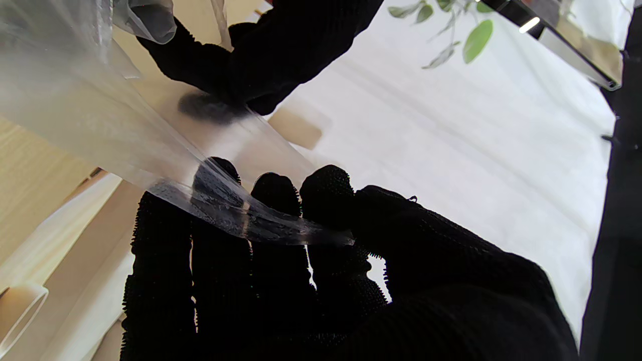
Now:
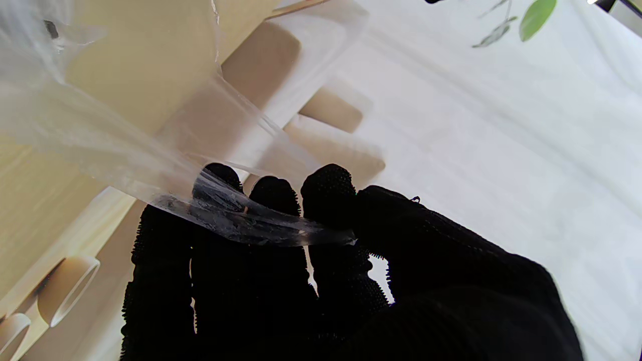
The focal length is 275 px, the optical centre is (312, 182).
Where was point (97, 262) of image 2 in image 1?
[45, 291]
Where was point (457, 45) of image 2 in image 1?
[408, 67]
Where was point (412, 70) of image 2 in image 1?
[368, 90]
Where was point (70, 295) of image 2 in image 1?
[14, 327]
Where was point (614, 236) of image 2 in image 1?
[550, 238]
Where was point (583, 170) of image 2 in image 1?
[522, 180]
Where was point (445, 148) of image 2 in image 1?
[399, 163]
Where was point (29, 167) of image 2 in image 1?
out of view
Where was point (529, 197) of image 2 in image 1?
[475, 206]
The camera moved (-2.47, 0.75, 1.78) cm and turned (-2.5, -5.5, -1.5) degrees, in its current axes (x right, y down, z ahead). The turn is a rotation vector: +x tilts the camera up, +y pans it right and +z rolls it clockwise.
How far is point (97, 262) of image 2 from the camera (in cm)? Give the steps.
Same point in image 1: (45, 291)
Lens distortion: small
Corrected for the turn = (45, 291) rotated by (2.5, 5.5, 1.5) degrees = (93, 263)
Parallax in x = 93 - 97 = -4 px, too small to triangulate
Depth by eye ~ 45.6 cm
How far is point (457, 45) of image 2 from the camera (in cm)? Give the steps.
Same point in image 1: (408, 67)
Lens distortion: small
Corrected for the turn = (408, 67) rotated by (2.5, 5.5, 1.5) degrees = (444, 51)
Parallax in x = 444 - 457 = -13 px
Pixels from centre = 444 - 312 = 132 px
Depth = (focal length * move right - pixels from centre * move ahead) / parallax = (275 * (-2.47) - 132 * 1.78) / (-13) = (-679.25 - 234.96) / (-13) = -914.21 / (-13) = 70.3 cm
